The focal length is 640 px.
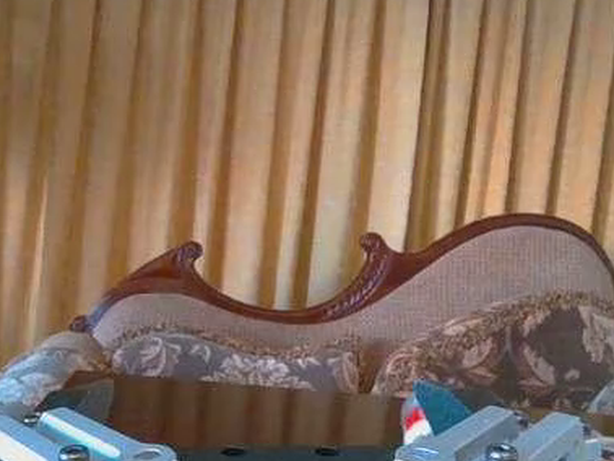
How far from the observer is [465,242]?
207.2 cm

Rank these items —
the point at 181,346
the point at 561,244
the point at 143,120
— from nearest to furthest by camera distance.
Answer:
the point at 181,346
the point at 561,244
the point at 143,120

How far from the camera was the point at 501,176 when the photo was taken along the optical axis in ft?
8.79

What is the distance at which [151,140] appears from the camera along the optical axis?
2.42 metres

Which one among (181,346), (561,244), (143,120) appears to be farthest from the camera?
(143,120)

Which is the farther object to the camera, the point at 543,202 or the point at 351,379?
the point at 543,202

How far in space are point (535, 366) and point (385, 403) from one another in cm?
115.5

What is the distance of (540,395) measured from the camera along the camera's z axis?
1.78 m

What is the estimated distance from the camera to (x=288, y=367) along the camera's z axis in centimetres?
175.0

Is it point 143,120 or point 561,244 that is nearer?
point 561,244

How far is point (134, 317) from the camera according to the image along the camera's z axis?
6.024 feet

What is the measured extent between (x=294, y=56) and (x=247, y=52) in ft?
0.60

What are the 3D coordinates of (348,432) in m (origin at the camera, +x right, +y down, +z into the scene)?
(0.041, 0.208, 0.663)

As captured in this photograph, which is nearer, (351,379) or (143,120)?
(351,379)

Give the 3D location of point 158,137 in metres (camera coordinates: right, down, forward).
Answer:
(-0.574, -0.360, 2.424)

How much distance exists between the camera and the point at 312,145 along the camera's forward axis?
2.52 meters

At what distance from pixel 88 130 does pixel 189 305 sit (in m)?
0.92

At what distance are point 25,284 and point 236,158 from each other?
963 mm

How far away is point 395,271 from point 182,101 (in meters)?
1.05

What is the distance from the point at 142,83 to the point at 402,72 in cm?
100.2

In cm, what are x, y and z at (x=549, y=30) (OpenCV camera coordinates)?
(95.7, -79.9, 268.2)

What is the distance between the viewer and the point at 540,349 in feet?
5.92

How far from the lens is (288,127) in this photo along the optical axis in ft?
8.20
